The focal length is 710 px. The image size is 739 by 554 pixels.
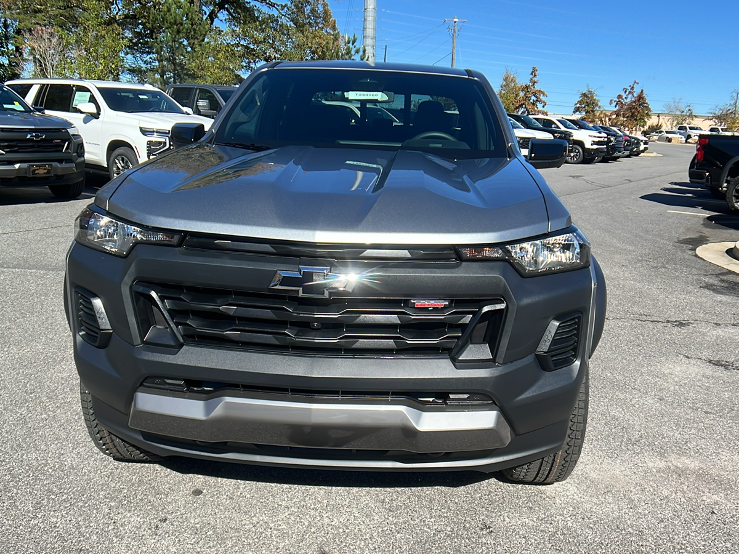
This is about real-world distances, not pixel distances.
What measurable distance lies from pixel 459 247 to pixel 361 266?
0.34 meters

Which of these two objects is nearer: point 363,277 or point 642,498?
point 363,277

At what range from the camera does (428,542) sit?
268cm

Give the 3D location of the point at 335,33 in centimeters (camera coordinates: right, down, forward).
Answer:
(-219, -1587, 4609)

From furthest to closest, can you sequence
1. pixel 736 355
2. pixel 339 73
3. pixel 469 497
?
pixel 736 355 → pixel 339 73 → pixel 469 497

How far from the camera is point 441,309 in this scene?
7.79 feet

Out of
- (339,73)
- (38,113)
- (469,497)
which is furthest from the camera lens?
(38,113)

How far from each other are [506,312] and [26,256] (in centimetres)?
625

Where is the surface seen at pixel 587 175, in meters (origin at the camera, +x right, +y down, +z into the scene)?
(6.85, -3.18, 22.19)

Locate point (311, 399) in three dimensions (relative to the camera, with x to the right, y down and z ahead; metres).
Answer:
(-0.19, 0.41, 2.36)

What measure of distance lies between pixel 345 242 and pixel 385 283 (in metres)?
0.19

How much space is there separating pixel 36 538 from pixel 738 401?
3786 millimetres

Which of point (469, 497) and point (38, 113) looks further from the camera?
point (38, 113)

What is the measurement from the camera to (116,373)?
249 cm

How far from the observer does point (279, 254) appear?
238 cm

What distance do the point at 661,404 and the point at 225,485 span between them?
8.34 ft

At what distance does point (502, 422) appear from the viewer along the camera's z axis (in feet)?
7.97

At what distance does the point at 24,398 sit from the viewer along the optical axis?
3.83 metres

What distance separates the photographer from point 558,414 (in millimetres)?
2561

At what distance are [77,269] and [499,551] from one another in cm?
189

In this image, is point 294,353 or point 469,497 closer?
point 294,353

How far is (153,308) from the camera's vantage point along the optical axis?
2458 mm

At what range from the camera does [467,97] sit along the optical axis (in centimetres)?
422
